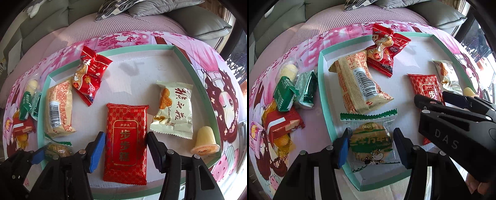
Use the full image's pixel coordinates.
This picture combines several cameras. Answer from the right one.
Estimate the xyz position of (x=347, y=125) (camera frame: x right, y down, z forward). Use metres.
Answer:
(-0.030, 0.024, 0.112)

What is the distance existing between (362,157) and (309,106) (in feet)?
0.356

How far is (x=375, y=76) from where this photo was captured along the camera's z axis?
0.152m

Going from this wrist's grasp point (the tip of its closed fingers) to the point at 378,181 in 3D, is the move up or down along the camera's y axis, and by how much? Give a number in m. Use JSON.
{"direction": "down", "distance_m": 0.065}

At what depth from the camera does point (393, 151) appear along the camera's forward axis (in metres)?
0.103

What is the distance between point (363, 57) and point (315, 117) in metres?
0.122

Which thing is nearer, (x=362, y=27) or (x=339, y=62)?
(x=339, y=62)

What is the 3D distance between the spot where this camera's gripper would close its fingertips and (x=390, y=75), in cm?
9.2

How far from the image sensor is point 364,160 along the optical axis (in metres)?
0.098

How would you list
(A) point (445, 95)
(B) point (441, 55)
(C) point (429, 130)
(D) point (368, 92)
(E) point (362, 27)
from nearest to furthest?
1. (C) point (429, 130)
2. (D) point (368, 92)
3. (A) point (445, 95)
4. (B) point (441, 55)
5. (E) point (362, 27)

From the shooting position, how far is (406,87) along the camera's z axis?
14.6cm

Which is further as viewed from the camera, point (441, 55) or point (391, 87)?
point (441, 55)

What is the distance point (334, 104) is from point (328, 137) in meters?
0.052

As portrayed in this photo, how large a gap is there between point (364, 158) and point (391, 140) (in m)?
0.038

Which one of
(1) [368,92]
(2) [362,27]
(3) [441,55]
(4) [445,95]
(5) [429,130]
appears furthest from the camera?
(2) [362,27]

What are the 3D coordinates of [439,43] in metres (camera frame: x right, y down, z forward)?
(0.185, -0.172, 0.167)

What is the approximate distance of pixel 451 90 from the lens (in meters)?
0.134

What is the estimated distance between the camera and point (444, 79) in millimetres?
136

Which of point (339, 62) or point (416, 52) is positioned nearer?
point (339, 62)

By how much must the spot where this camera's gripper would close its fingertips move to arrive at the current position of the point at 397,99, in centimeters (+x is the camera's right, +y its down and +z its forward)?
(3.9, -4.4, 0.9)

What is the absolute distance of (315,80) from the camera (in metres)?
0.142

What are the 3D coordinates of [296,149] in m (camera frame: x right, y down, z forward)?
(-0.136, 0.079, 0.117)

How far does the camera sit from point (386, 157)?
0.100m

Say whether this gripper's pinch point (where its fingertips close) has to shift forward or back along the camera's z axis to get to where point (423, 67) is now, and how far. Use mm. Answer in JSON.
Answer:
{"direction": "forward", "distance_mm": 30}

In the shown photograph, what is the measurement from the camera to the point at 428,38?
0.587ft

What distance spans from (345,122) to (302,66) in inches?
7.33

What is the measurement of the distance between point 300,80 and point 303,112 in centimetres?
5.8
